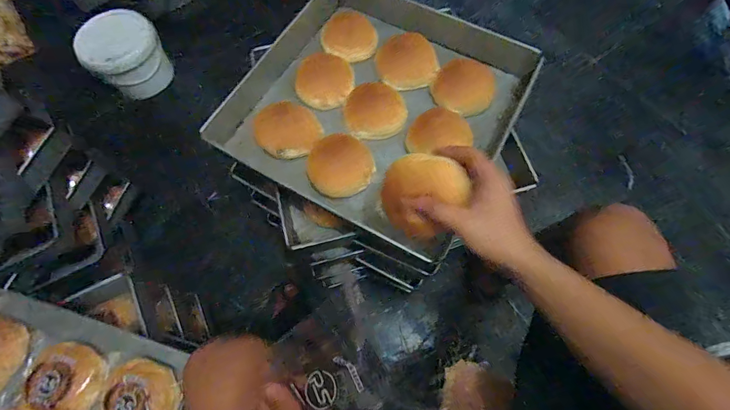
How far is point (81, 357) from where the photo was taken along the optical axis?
501 millimetres

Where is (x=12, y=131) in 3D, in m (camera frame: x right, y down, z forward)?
(-0.672, -0.140, 0.664)

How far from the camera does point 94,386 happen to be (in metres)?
0.49

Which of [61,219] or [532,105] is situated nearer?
[532,105]

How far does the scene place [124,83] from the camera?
3.627 feet

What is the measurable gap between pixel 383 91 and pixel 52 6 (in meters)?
1.29

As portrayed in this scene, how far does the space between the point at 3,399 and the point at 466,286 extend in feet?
2.39

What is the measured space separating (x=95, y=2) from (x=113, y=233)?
2.949ft

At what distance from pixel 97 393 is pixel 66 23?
50.03 inches

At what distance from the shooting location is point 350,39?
0.69 metres

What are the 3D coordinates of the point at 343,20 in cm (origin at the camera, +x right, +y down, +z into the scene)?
(-4.2, -36.7, 69.5)

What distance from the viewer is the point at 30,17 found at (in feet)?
3.67

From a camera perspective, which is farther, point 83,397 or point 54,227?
point 54,227

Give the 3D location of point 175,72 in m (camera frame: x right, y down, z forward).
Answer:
(-0.656, -0.458, 1.207)

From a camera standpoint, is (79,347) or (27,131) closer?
(79,347)

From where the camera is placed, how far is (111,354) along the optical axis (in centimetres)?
51.1

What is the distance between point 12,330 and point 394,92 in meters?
0.69

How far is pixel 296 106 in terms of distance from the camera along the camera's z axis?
1.876 feet

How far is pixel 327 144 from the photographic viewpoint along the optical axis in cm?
53.7

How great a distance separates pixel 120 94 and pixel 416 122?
106.2 centimetres

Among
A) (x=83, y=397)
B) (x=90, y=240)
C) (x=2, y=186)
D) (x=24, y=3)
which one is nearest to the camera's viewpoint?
(x=83, y=397)

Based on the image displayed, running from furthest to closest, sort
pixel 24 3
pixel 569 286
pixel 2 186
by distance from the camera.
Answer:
pixel 24 3
pixel 2 186
pixel 569 286

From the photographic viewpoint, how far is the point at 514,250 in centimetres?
34.8
